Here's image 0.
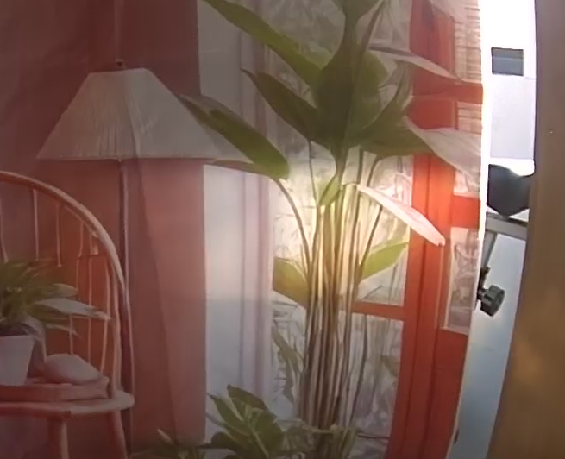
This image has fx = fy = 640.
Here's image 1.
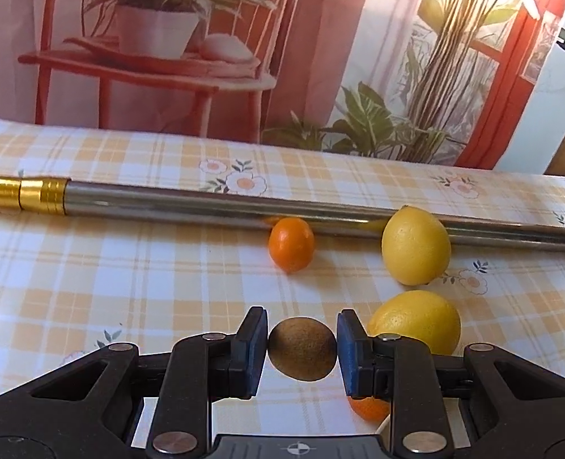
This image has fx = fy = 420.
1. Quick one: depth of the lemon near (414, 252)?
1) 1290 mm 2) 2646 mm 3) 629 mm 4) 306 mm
4)
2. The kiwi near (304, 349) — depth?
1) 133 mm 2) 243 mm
1)
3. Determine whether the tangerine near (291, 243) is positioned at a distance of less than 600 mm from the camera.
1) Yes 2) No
1)
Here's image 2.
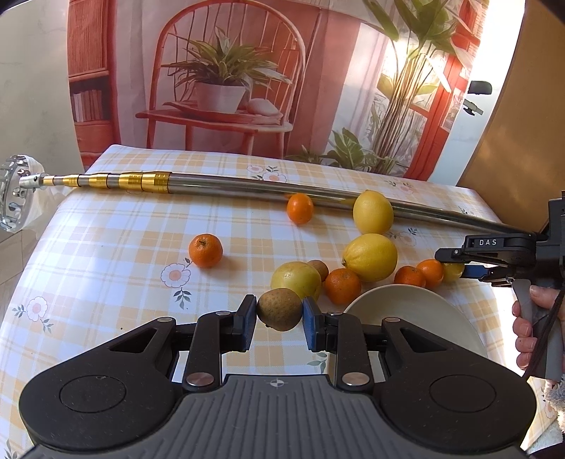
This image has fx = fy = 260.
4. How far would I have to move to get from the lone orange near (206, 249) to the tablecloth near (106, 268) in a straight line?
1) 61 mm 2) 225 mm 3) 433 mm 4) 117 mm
4)
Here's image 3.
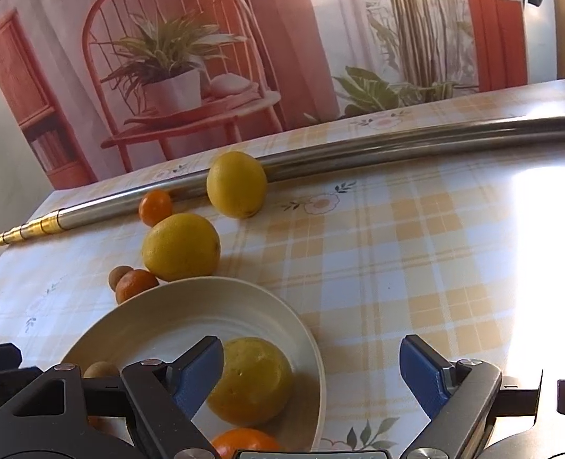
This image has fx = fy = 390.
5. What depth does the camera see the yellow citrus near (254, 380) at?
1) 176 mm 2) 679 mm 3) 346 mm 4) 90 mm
1)
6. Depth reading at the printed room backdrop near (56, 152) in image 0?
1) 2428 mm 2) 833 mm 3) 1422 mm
2)
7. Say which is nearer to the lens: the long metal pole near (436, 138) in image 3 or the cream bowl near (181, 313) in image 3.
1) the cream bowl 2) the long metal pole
1)
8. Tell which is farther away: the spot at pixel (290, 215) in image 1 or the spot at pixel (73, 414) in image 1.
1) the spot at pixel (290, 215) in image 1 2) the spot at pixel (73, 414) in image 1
1)
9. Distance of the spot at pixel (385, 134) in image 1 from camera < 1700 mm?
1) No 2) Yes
2)
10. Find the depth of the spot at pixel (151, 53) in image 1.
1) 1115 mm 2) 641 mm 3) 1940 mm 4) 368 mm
2)
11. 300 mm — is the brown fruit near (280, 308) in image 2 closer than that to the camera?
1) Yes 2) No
1)
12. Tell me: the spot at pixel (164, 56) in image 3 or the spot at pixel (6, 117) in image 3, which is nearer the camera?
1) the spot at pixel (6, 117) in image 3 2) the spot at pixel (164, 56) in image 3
2)
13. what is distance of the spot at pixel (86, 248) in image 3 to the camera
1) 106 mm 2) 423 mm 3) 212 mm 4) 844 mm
2)
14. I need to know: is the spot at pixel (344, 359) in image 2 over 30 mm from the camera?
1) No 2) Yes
2)
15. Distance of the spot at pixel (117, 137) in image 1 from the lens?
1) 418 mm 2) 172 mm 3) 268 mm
1)
